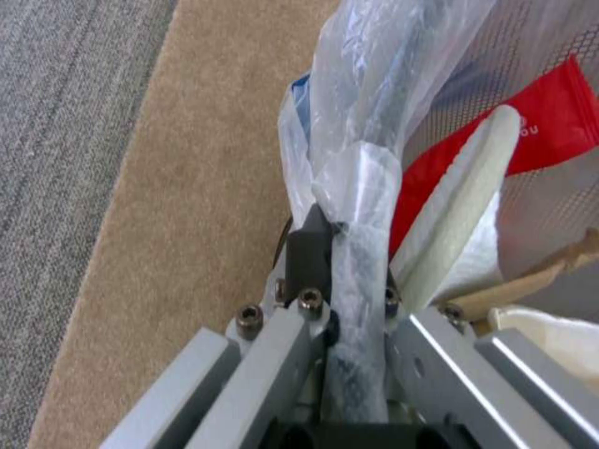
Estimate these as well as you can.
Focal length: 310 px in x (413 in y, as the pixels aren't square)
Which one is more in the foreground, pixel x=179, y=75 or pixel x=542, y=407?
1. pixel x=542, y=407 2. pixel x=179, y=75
1

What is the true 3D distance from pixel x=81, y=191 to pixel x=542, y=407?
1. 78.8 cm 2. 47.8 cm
2

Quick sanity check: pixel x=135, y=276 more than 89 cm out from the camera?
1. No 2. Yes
1

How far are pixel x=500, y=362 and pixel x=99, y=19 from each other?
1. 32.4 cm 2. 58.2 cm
2

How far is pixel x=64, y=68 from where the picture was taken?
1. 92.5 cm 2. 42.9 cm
2

